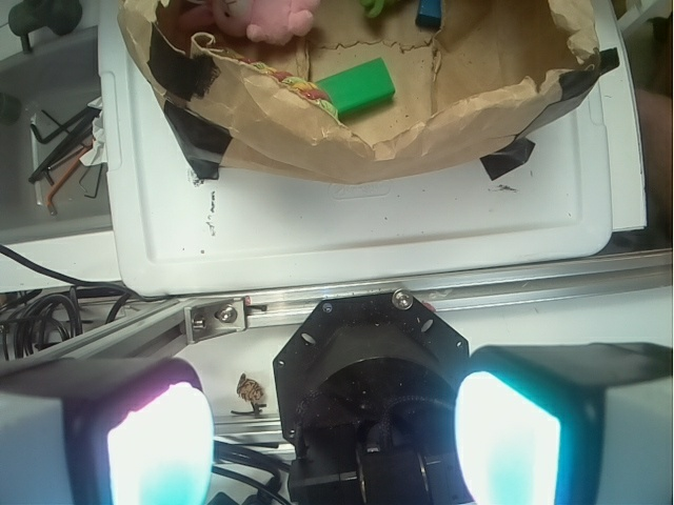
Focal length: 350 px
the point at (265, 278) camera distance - 0.29 m
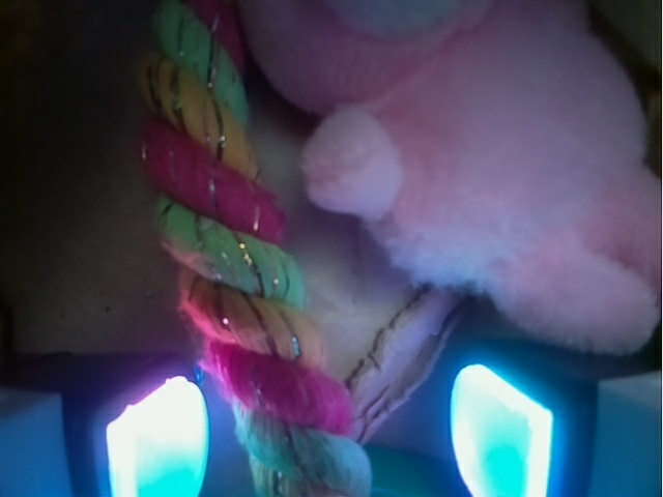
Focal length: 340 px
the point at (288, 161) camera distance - 0.09 m
